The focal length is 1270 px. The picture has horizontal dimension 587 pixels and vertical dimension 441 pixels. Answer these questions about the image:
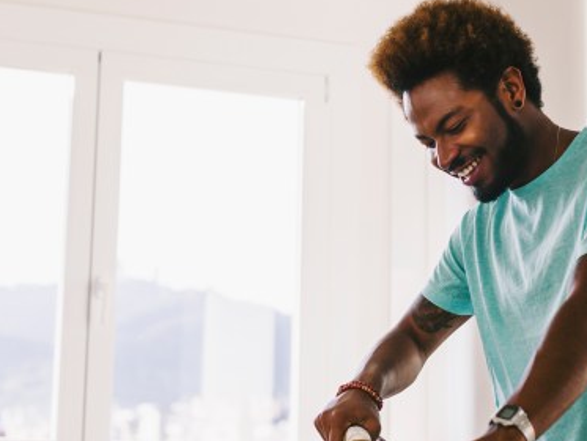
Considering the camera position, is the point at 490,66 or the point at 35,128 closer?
the point at 490,66

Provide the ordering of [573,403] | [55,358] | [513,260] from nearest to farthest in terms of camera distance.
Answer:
1. [573,403]
2. [513,260]
3. [55,358]

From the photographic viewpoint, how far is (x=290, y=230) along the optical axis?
4.21m

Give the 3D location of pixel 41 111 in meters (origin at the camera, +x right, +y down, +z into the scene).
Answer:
(-0.80, -0.35, 4.02)

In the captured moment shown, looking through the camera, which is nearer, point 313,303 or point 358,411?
point 358,411

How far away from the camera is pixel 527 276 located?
5.36ft

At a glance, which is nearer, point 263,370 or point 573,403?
point 573,403

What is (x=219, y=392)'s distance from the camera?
4.07 metres

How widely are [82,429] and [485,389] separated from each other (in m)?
1.58

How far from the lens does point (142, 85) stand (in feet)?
13.5

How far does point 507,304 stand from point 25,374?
2512mm

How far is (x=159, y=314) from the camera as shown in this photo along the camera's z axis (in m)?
4.04

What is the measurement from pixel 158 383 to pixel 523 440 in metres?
2.77

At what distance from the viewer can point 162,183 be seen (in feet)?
13.5

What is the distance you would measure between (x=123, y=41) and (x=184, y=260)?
2.39ft

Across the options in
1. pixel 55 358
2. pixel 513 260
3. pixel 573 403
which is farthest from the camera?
pixel 55 358

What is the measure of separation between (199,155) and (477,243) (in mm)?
2480

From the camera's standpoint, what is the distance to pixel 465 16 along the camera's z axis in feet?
5.51

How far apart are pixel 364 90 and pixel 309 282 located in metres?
0.68

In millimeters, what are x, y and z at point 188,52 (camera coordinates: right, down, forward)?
(-342, -544, 4120)

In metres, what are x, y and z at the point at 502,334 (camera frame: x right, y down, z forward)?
(0.28, 0.15, 1.68)

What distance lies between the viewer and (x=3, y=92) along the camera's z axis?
4004 mm

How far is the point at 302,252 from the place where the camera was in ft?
13.6
